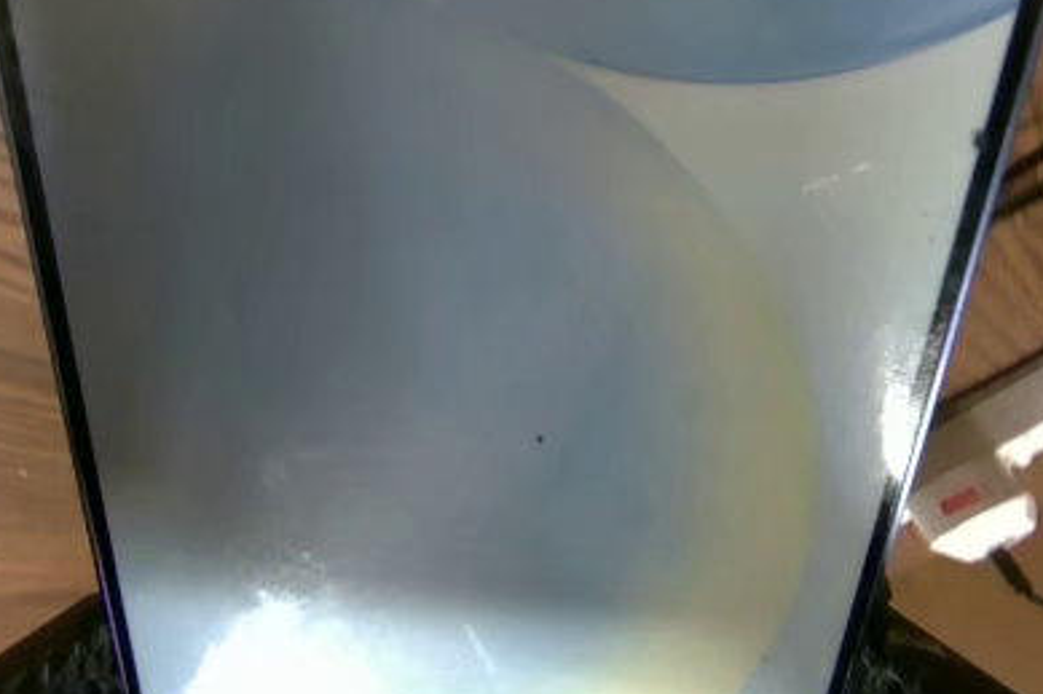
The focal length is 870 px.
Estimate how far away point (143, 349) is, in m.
0.073
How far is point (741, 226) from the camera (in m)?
0.069
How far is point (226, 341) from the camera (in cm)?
7.2
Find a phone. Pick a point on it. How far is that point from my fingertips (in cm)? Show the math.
Where the fingertips would meet: at (491, 645), depth: about 9.5 cm
Phone: at (513, 132), depth: about 6.7 cm
Forward = object depth - fingertip depth = 6.7 - 9.5 = -2.8 cm
Right of the fingertips: about 0.2 cm
Down from the fingertips: about -4.9 cm
Straight-line distance = sqrt(forward^2 + right^2 + down^2) = sqrt((-2.8)^2 + 0.2^2 + (-4.9)^2) = 5.6 cm
